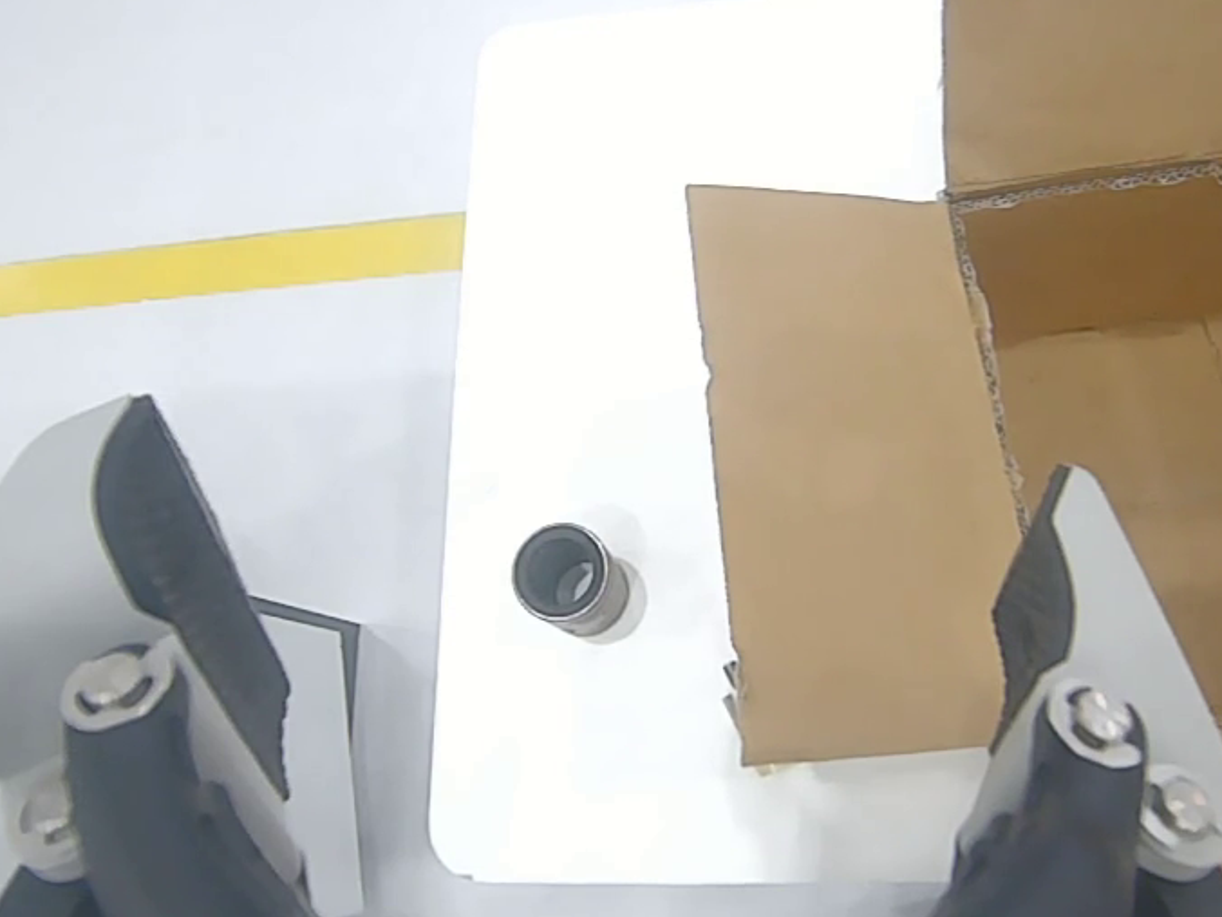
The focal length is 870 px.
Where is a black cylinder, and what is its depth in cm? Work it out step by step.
Position in the image: (573, 579)
Endpoints: (536, 617), (605, 548)
Apparent span = sqrt((605 - 536)**2 + (617 - 548)**2) = 98 px
True span ~ 4.9 cm
Distance = focal length * true span / apparent span = 870 * 4.9 / 98 = 43.5 cm
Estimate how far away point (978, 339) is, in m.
0.358
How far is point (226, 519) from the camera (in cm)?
121.1
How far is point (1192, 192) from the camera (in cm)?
39.2
